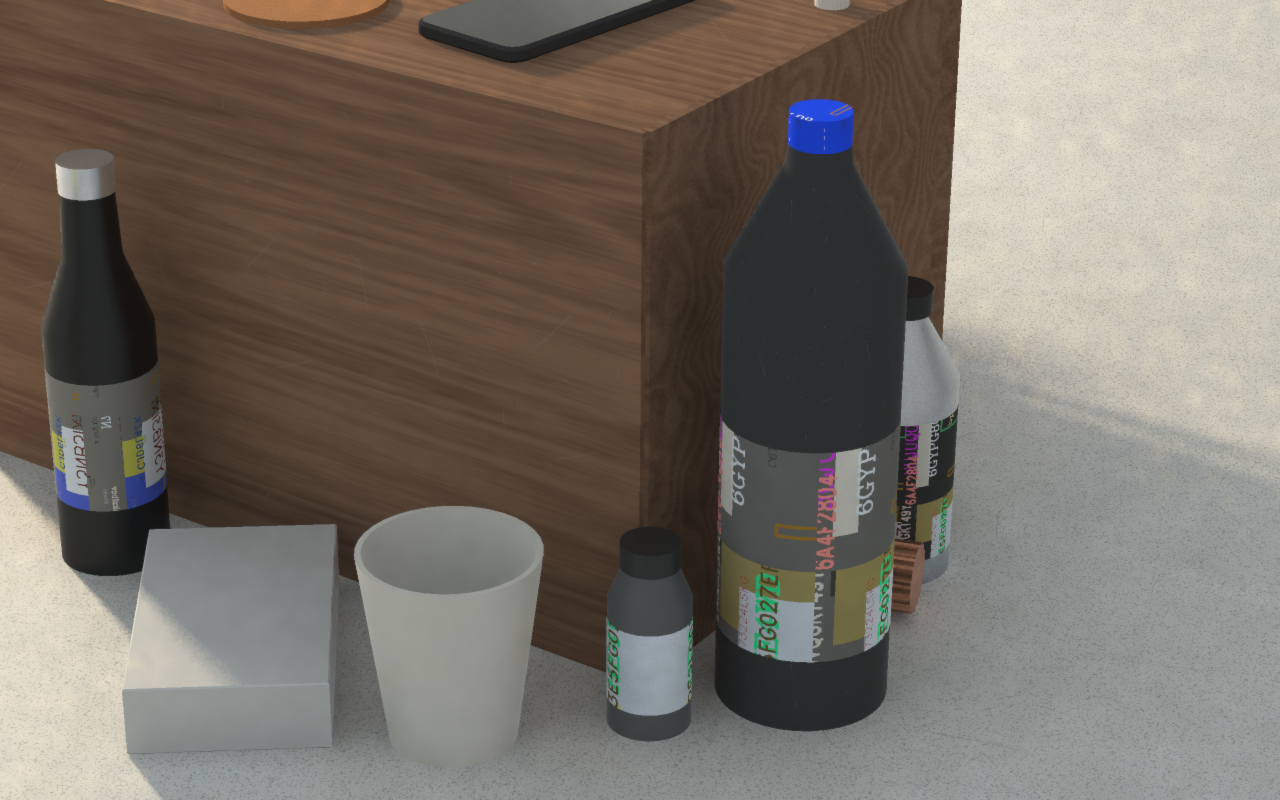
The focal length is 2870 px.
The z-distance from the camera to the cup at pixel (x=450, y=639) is 1.35 meters.
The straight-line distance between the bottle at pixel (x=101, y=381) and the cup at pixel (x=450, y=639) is 0.28 meters.
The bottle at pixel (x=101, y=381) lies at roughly 1.51 meters from the camera.
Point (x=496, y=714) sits 1.39 meters from the camera.
